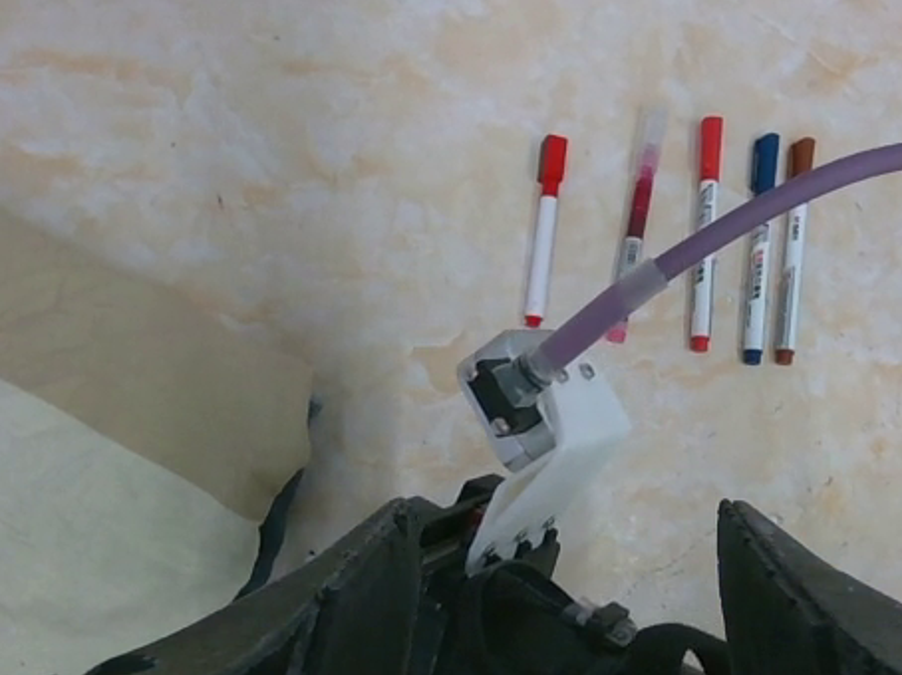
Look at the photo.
Would cropping away the left half of this picture keep the red cap at pixel (712,124) in view?
[1] no
[2] yes
2
Is the pixel column number of the small cap at pixel (765,151) lower than that of the image's centre column?
[1] no
[2] yes
1
